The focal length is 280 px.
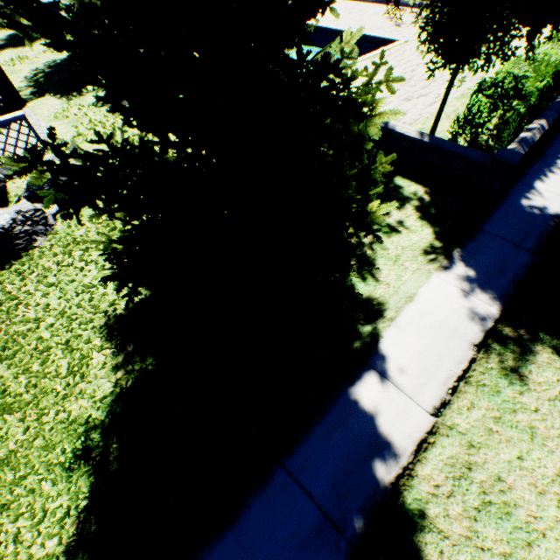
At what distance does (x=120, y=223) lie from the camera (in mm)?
6387

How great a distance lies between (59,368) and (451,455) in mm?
5630

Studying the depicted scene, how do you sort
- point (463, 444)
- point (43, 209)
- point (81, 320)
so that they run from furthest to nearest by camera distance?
point (43, 209)
point (81, 320)
point (463, 444)

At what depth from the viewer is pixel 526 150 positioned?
6.29 meters

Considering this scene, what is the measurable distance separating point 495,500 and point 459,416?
0.87m

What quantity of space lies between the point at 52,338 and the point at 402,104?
11.9 meters

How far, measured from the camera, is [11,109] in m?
10.7

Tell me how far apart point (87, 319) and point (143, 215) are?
230 cm

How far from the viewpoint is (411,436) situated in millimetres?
3566

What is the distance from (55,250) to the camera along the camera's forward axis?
598cm

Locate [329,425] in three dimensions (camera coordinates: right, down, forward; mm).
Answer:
(648, 1911, 3672)

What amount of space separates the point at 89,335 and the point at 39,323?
1007 mm

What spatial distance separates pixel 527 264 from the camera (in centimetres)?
518

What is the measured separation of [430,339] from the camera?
436 centimetres

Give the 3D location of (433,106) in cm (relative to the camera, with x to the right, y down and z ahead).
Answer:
(527, -597, 962)

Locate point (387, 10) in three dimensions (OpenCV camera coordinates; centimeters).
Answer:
(672, -1688, 1756)

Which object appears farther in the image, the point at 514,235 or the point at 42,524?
the point at 514,235

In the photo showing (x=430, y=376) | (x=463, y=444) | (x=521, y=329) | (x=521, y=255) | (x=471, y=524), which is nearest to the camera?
(x=471, y=524)

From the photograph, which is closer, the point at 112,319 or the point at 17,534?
the point at 17,534

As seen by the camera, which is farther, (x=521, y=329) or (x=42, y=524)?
(x=521, y=329)

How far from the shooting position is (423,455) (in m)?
3.43

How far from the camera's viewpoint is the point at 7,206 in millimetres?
6844

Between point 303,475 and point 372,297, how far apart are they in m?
2.94
